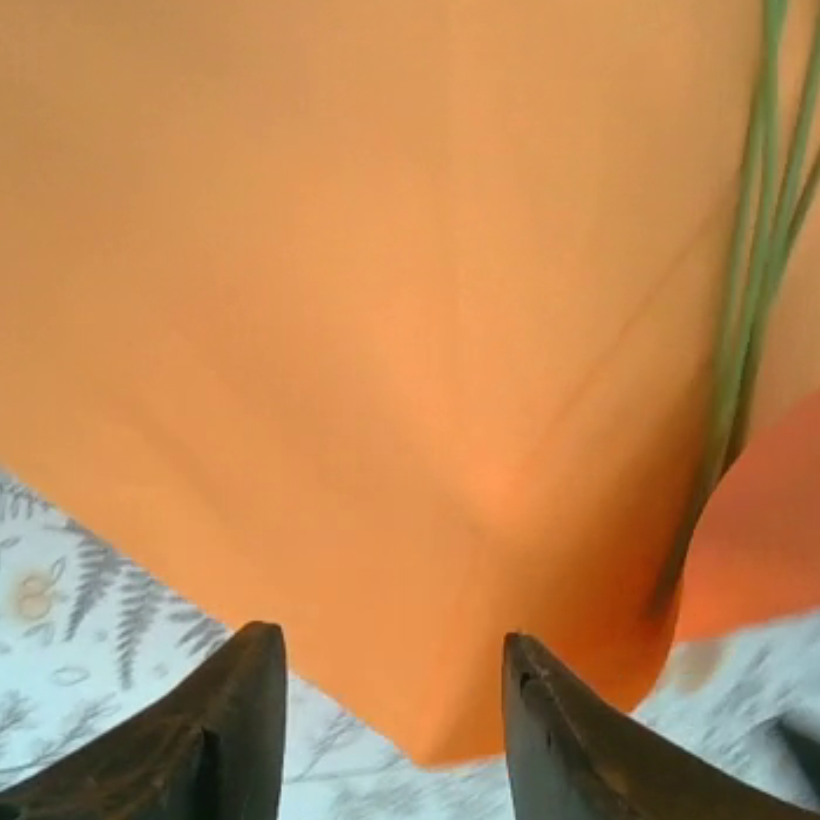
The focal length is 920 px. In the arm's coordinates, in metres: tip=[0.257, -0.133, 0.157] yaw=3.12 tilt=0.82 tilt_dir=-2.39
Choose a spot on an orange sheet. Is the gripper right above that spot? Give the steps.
Orange sheet: pixel (308, 270)
Where the gripper would land: (81, 464)
Offset right in the picture ≈ 0.075 m
Offset up in the picture ≈ 0.051 m
Picture right, in the arm's axes = (cos(yaw), sin(yaw)) = (cos(3.12), sin(3.12)) = (-1.000, 0.022)
Picture up, in the arm's axes = (-sin(yaw), cos(yaw)) = (-0.022, -1.000)
Move = offset right × picture right + offset up × picture up = 0.075 × (-1.000, 0.022) + 0.051 × (-0.022, -1.000) = (-0.076, -0.049) m
Goal = tip + move = (0.257, -0.133) + (-0.076, -0.049) = (0.181, -0.182) m
Length of the move = √((-0.076)² + (-0.049)²) = 0.090 m
Lined up (within 0.02 m)? 0.090 ≥ 0.02, so no
